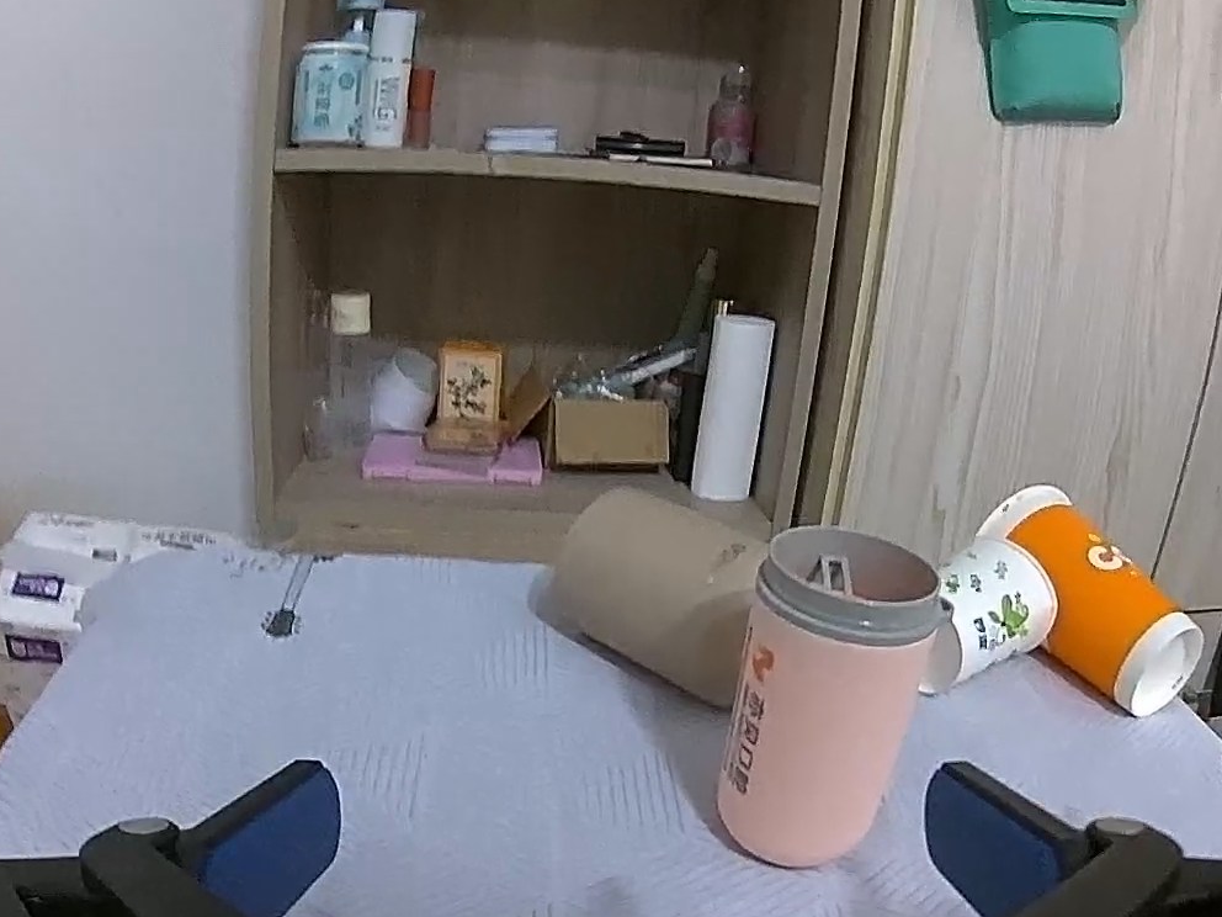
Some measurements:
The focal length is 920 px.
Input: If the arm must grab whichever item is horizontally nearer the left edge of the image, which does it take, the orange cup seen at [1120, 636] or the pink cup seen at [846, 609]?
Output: the pink cup
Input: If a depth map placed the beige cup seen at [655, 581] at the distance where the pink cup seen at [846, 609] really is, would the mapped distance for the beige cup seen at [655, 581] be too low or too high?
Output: too low
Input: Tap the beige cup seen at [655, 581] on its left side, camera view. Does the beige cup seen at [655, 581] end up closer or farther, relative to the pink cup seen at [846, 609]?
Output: closer
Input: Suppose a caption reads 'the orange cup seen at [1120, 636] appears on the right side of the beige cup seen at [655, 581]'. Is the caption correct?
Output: yes
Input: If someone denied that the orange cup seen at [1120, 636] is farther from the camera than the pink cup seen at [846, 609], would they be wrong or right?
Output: wrong
